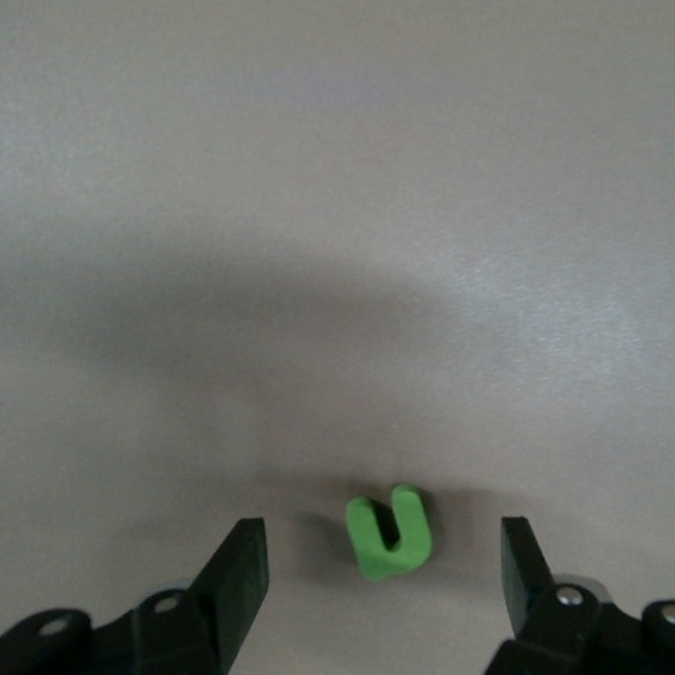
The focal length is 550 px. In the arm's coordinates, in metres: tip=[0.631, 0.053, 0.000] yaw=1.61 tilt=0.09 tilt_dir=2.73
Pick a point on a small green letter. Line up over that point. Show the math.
Small green letter: at (388, 533)
Spot straight below the gripper: (383, 537)
Gap right in the picture ≈ 0.002 m
Gap up in the picture ≈ -0.001 m
Picture right, in the arm's axes = (cos(yaw), sin(yaw)) = (cos(1.61), sin(1.61)) = (-0.039, 0.999)
Picture up, in the arm's axes = (-sin(yaw), cos(yaw)) = (-0.999, -0.039)
Move = gap right × picture right + gap up × picture up = 0.002 × (-0.039, 0.999) + (-0.001) × (-0.999, -0.039) = (0.001, 0.002) m
Target = tip + move = (0.631, 0.053) + (0.001, 0.002) = (0.632, 0.055) m
Length of the move = √(0.001² + 0.002²) = 0.002 m
Lined up to begin with (within 0.02 m)? 0.002 < 0.02, so yes
